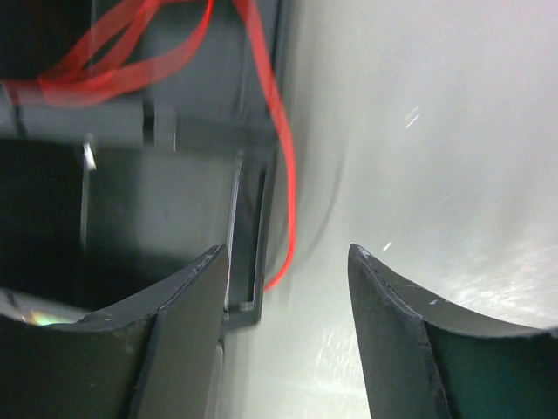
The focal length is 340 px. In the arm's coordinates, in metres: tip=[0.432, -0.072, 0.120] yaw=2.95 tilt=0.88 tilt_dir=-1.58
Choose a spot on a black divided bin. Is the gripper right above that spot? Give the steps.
Black divided bin: at (179, 183)
Where the gripper would land: (315, 235)
Gap right in the picture ≈ -0.106 m
Gap up in the picture ≈ 0.038 m
Picture right, in the arm's axes = (cos(yaw), sin(yaw)) = (cos(2.95), sin(2.95)) = (-0.982, 0.190)
Picture up, in the arm's axes = (-sin(yaw), cos(yaw)) = (-0.190, -0.982)
Move = gap right × picture right + gap up × picture up = -0.106 × (-0.982, 0.190) + 0.038 × (-0.190, -0.982) = (0.097, -0.057) m
Goal = tip + move = (0.432, -0.072) + (0.097, -0.057) = (0.529, -0.129) m
Length of the move = √(0.097² + (-0.057)²) = 0.113 m
Lined up (within 0.02 m)? 0.113 ≥ 0.02, so no
